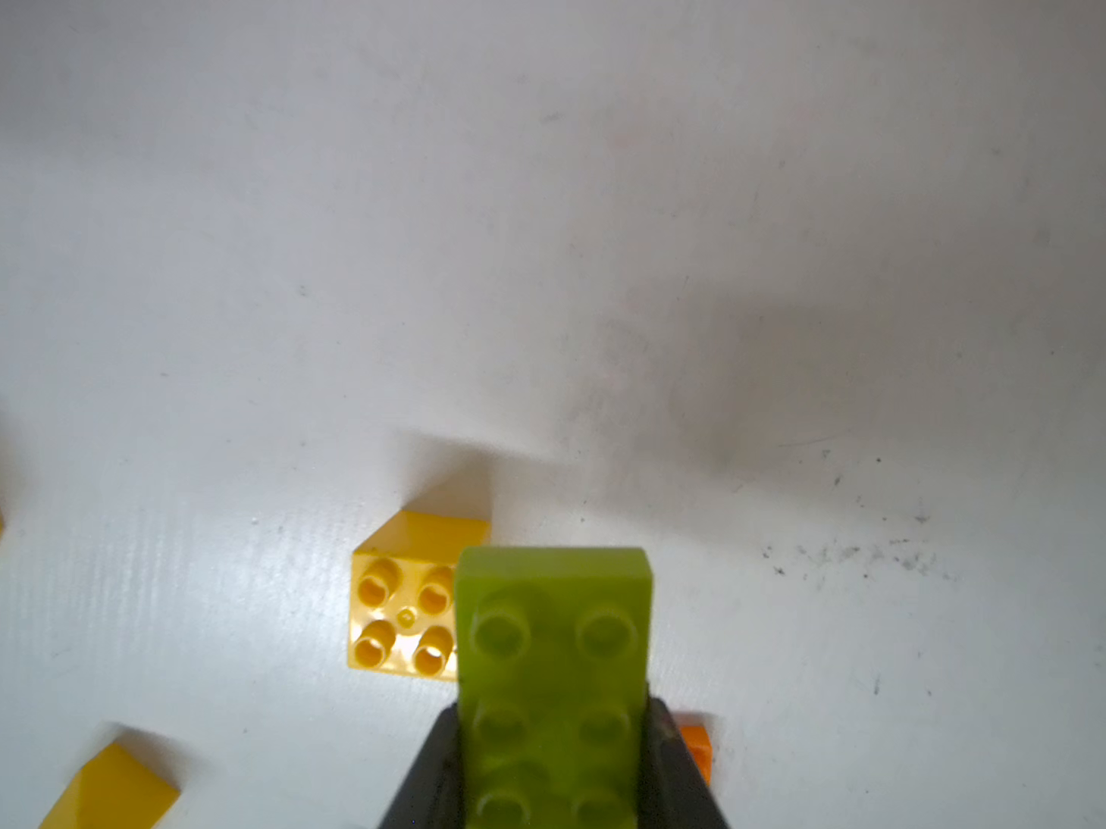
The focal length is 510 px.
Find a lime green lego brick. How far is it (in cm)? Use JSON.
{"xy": [553, 623], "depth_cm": 8.2}
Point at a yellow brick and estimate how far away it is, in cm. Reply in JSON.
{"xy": [401, 601], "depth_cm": 13.6}
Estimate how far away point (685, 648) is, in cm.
17.8
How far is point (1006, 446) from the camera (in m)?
0.167
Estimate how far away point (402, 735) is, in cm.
18.4
